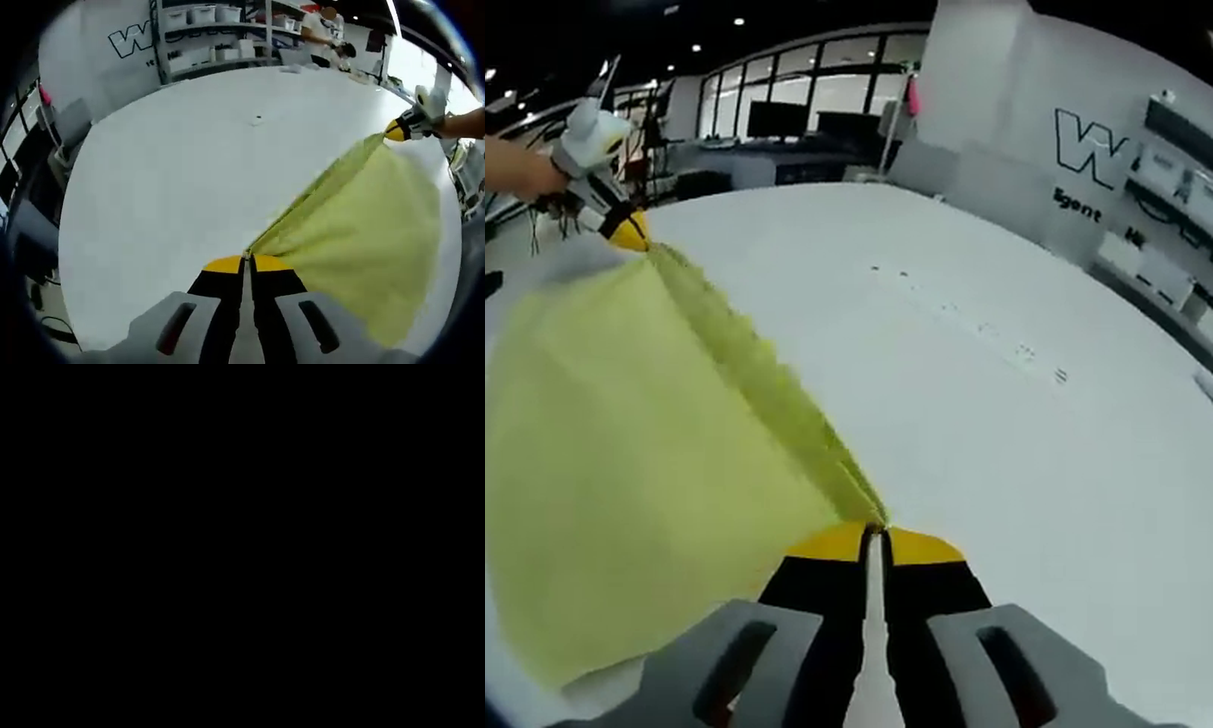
Question: need distance pixel <173, 152> to the white table at <167, 167>
[1] 22 mm [2] 35 mm
Answer: [2] 35 mm

Question: Tell me the distance between the camera and the white table at <167, 167>.
[1] 227 mm [2] 144 mm
Answer: [1] 227 mm

Question: At what distance from the camera does pixel <173, 152> appear?
[1] 249 mm [2] 426 mm [3] 85 mm [4] 146 mm
Answer: [1] 249 mm

Question: Say the depth of pixel <158, 246>.
[1] 298 mm [2] 145 mm
Answer: [2] 145 mm

Question: What's the depth to pixel <317, 127>?
[1] 162 mm [2] 291 mm
Answer: [2] 291 mm

Question: Taking depth into account, what's the distance between pixel <215, 274> and pixel <317, 127>?
[1] 545 mm [2] 179 mm [3] 950 mm [4] 312 mm
Answer: [4] 312 mm

Question: So is pixel <189, 97> further from the camera than 270 mm, would you say?
[1] No [2] Yes
Answer: [2] Yes

